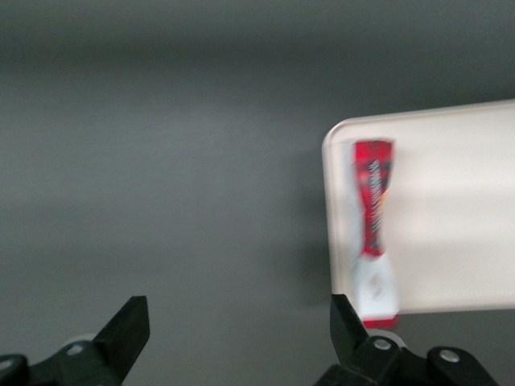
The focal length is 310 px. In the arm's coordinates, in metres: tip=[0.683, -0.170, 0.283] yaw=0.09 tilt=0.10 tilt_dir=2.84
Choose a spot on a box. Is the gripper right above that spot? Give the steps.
Box: at (372, 218)
Where the gripper would land: (269, 209)
Gap right in the image ≈ 0.112 m
Gap up in the image ≈ 0.009 m, after correcting for the viewing angle (in raw pixels, the point is below the landing spot)
Image right, in the arm's axes = (cos(yaw), sin(yaw)) = (cos(0.09), sin(0.09)) = (0.996, 0.090)
Image up, in the arm's axes = (-sin(yaw), cos(yaw)) = (-0.090, 0.996)
Move = gap right × image right + gap up × image up = 0.112 × (0.996, 0.090) + 0.009 × (-0.090, 0.996) = (0.111, 0.019) m
Goal = tip + move = (0.683, -0.170) + (0.111, 0.019) = (0.794, -0.151) m
Length of the move = √(0.111² + 0.019²) = 0.113 m
Lined up (within 0.02 m)? 0.113 ≥ 0.02, so no
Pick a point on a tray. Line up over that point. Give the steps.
Tray: at (459, 209)
Where the gripper would land: (269, 209)
Gap right in the image ≈ 0.255 m
Gap up in the image ≈ -0.001 m
Image right, in the arm's axes = (cos(yaw), sin(yaw)) = (cos(0.09), sin(0.09)) = (0.996, 0.090)
Image up, in the arm's axes = (-sin(yaw), cos(yaw)) = (-0.090, 0.996)
Move = gap right × image right + gap up × image up = 0.255 × (0.996, 0.090) + (-0.001) × (-0.090, 0.996) = (0.254, 0.022) m
Goal = tip + move = (0.683, -0.170) + (0.254, 0.022) = (0.937, -0.148) m
Length of the move = √(0.254² + 0.022²) = 0.255 m
Lined up already (within 0.02 m)? 0.255 ≥ 0.02, so no
